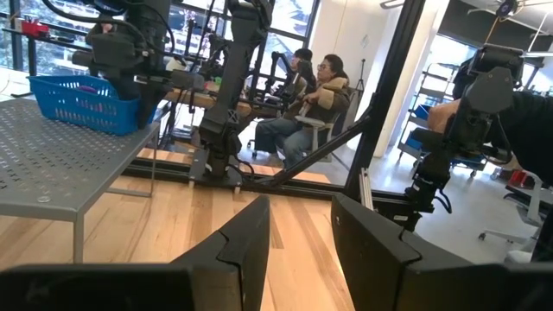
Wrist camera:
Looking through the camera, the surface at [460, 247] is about 2.6 m away.
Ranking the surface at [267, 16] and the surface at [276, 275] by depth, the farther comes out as the surface at [267, 16].
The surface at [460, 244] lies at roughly 2.6 m from the camera.
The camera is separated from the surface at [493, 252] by 2.6 m.
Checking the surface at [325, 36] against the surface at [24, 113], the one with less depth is the surface at [24, 113].
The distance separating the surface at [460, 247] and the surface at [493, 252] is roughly 0.3 m.
